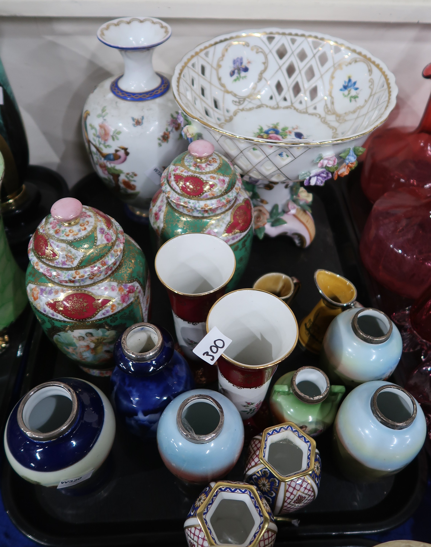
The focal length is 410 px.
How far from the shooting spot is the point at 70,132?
1219 millimetres

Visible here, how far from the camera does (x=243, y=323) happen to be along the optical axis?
2.26 ft

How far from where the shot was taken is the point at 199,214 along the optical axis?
0.74m

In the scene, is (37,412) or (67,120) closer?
(37,412)

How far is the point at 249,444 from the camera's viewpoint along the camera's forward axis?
67cm

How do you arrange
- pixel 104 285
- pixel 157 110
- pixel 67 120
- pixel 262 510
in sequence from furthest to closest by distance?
pixel 67 120
pixel 157 110
pixel 104 285
pixel 262 510

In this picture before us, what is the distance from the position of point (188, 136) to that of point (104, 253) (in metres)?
0.33

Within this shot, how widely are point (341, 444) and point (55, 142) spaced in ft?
3.70

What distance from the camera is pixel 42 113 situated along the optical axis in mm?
1176

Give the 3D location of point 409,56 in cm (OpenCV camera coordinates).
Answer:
(52, -58, 109)

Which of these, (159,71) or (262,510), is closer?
(262,510)

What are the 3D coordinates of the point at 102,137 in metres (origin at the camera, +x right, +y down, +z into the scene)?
(-0.25, -0.30, 0.90)

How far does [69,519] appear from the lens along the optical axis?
695 millimetres

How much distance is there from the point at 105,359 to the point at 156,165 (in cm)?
44

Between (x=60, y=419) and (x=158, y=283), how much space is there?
47 cm

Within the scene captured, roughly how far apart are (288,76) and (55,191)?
686mm

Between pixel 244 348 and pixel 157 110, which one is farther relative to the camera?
pixel 157 110

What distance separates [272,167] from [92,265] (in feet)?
1.29

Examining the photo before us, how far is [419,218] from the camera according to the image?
876mm

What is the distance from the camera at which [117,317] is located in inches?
27.0

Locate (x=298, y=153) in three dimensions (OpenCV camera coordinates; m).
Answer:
(0.15, -0.22, 0.75)

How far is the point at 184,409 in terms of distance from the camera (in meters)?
0.59

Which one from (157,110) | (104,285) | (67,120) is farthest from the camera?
(67,120)
